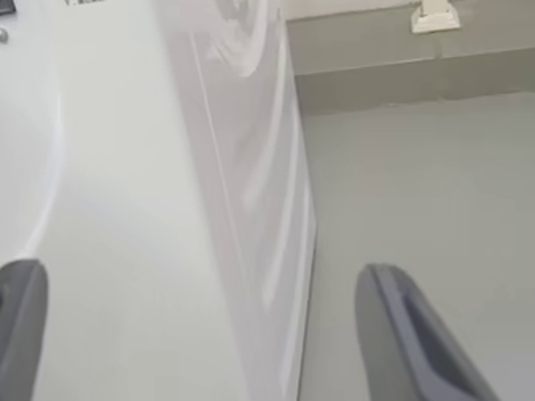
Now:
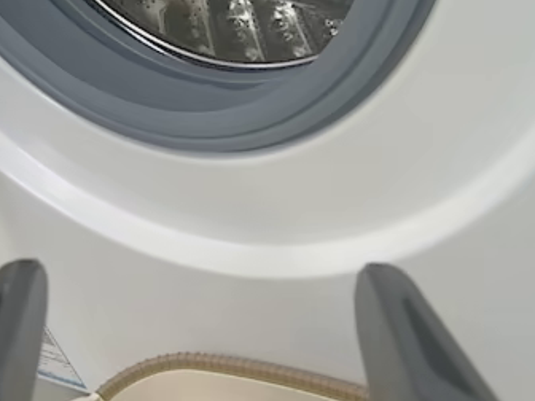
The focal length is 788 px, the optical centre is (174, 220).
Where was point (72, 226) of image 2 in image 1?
out of view
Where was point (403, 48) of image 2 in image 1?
out of view
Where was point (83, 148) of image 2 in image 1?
out of view
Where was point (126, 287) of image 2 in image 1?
out of view
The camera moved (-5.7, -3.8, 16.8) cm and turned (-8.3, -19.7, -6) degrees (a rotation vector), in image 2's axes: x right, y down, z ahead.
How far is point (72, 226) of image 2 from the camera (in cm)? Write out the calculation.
In image 1: out of view, so can't triangulate
Estimated depth ≈ 54.8 cm
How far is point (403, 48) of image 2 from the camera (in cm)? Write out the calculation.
In image 1: out of view, so can't triangulate
Estimated depth ≈ 34.8 cm
